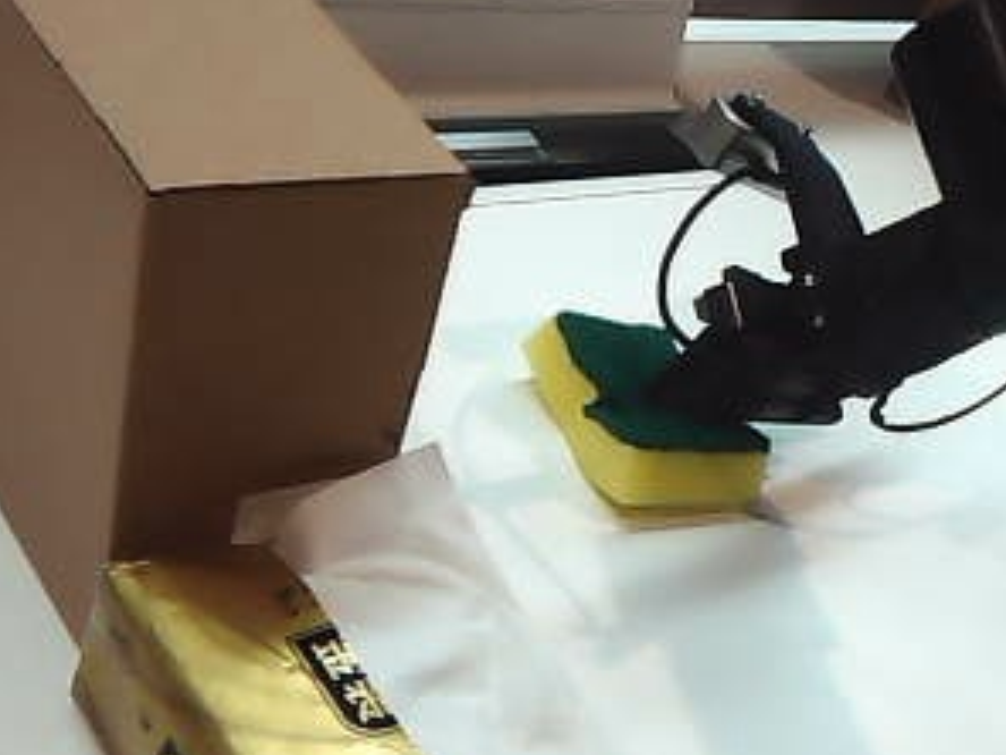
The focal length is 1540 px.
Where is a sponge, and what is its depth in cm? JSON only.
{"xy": [650, 457], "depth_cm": 60.8}
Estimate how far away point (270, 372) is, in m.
0.422
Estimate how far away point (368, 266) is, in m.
0.416
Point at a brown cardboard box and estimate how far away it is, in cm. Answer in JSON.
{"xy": [151, 219], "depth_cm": 36.6}
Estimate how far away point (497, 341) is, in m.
0.682
